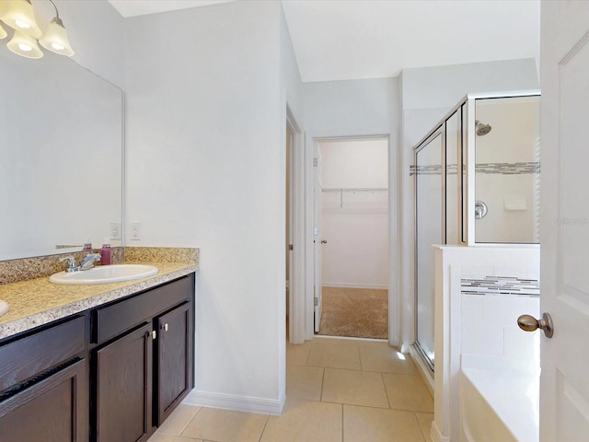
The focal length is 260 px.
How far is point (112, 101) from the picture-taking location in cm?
175

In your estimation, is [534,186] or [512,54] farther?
[512,54]

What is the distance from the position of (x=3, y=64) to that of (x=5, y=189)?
0.57 m

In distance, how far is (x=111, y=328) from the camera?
111 cm

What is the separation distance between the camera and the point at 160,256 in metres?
1.76

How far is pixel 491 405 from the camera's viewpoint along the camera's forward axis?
109 cm

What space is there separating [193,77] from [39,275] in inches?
56.4

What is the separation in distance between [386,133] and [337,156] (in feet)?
6.71

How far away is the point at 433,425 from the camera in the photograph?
1.45 metres

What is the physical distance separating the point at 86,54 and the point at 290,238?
6.52 feet

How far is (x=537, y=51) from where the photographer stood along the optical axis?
2.21 metres

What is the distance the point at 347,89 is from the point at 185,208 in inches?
76.7

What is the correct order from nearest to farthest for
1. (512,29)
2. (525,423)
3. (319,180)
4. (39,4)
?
(525,423) < (39,4) < (512,29) < (319,180)

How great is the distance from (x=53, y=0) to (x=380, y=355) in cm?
329

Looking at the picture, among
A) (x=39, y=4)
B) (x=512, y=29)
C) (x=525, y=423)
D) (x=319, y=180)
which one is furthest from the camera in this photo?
(x=319, y=180)

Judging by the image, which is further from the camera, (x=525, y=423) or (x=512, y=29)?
(x=512, y=29)

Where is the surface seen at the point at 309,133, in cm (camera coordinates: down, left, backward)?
(-88, -15, -263)

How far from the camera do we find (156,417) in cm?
136

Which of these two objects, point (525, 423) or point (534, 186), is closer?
point (525, 423)

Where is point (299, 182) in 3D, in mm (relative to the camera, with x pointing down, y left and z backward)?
(-373, -49, -2576)

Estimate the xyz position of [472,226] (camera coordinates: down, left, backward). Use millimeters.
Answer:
(33, -978, -1448)

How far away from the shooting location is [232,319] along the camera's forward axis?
5.49 feet

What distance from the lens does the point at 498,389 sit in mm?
1188
